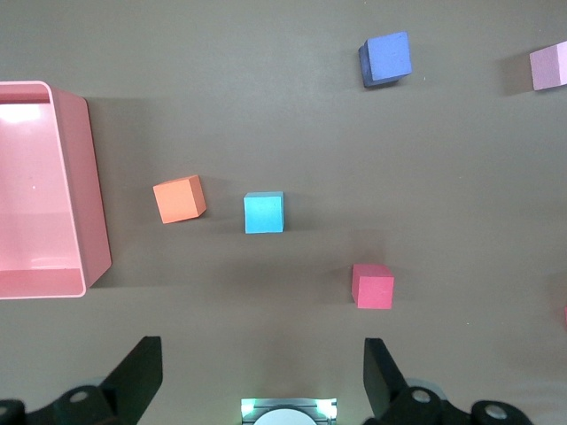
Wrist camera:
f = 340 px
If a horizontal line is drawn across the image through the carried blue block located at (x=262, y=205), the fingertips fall below it.
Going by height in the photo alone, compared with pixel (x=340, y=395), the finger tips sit higher.
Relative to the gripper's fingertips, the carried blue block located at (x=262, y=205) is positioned 2.8 centimetres left, 4.5 centimetres up and 38.3 centimetres forward.
